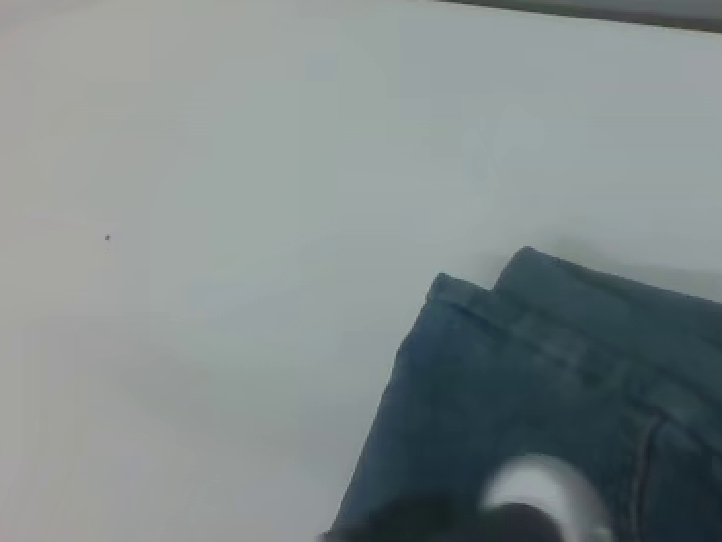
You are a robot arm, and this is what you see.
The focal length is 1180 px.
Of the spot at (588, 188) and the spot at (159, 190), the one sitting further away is the spot at (159, 190).
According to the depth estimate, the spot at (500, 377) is 0.48 metres from the camera.
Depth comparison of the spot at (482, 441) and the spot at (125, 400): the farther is the spot at (125, 400).
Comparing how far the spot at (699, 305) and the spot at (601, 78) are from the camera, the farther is the spot at (601, 78).
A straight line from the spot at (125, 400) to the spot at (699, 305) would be 0.29 metres long.
